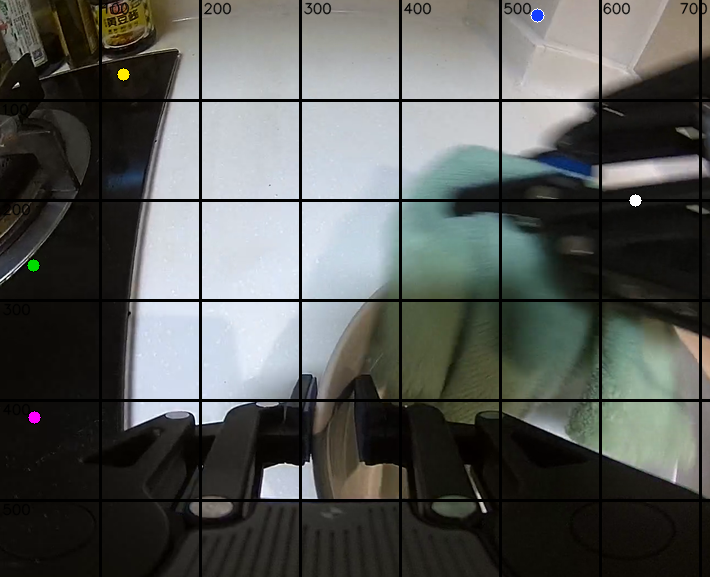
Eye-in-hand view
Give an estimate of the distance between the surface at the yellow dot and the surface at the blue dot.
approximately 42.4 centimeters
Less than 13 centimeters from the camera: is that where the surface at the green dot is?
nope
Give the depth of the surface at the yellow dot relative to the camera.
approximately 31.0 centimeters
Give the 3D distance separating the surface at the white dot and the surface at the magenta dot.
approximately 27.0 centimeters
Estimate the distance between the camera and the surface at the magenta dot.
approximately 16.3 centimeters
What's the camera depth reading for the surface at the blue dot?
approximately 33.9 centimeters
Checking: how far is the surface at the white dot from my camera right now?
approximately 8.9 centimeters
